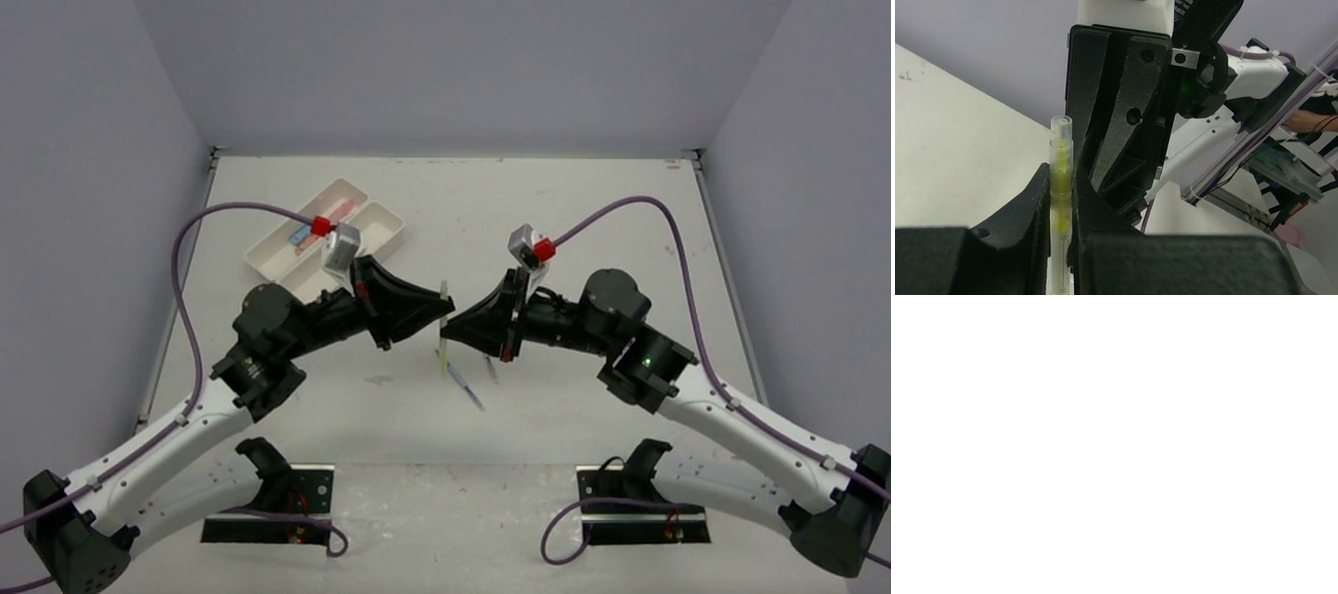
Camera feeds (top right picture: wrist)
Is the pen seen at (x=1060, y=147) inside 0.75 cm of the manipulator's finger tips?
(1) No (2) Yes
1
